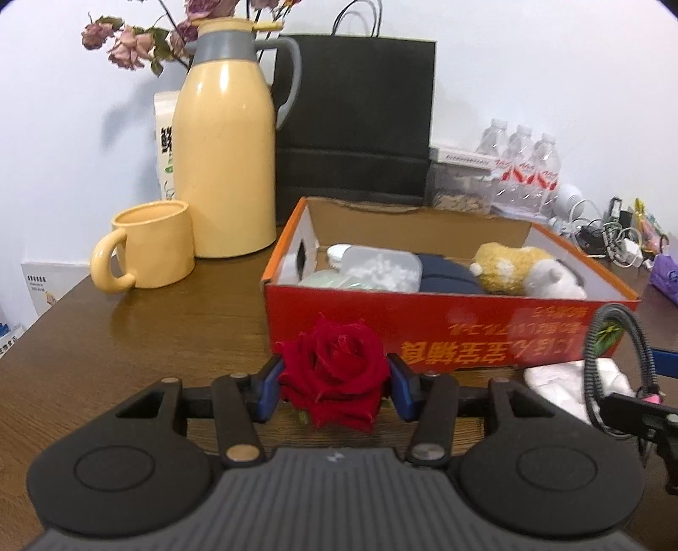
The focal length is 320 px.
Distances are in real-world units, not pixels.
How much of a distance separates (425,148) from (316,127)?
0.173 meters

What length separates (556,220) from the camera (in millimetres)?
569

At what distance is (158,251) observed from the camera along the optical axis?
11.58 inches

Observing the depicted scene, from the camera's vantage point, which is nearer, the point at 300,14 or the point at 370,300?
the point at 370,300

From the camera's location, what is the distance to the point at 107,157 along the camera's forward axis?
21.82 inches

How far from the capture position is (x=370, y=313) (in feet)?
0.618

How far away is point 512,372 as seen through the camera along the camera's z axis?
218 mm

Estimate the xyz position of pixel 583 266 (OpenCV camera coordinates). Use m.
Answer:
(0.278, -0.018, 0.278)

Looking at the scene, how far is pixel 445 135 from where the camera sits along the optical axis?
54.5 cm

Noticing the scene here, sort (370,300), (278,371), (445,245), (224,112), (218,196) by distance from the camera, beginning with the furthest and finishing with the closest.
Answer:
(445,245), (218,196), (224,112), (370,300), (278,371)

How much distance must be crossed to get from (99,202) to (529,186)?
0.975 metres

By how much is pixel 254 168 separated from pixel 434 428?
0.358 metres

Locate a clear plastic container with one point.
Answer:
(381, 267)

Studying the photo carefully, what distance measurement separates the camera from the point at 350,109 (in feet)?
1.433

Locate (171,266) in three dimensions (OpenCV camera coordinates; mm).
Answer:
(-180, -18, 311)

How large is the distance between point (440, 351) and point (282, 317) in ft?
0.353

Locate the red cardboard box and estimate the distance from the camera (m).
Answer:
(444, 326), 0.193 m

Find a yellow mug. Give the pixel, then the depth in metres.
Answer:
[148, 246], 0.285 metres

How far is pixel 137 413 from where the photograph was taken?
0.075 meters

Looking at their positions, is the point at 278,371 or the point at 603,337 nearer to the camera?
the point at 278,371
